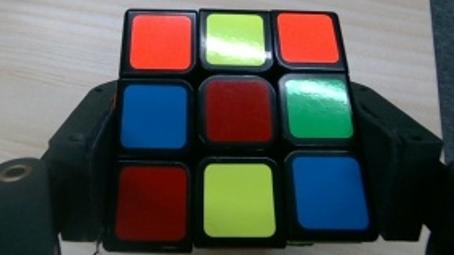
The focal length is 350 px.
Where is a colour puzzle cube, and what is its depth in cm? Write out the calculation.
Position in the image: (267, 127)
Endpoints: (114, 130), (356, 130)
Size in the image = 356 - 114 = 242 px
Physical size ≈ 5.5 cm
Distance = focal length × physical size / size in the image = 350 × 5.5 / 242 = 8.0 cm
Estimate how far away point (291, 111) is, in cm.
8.1
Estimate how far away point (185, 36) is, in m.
0.089
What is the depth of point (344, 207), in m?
0.071
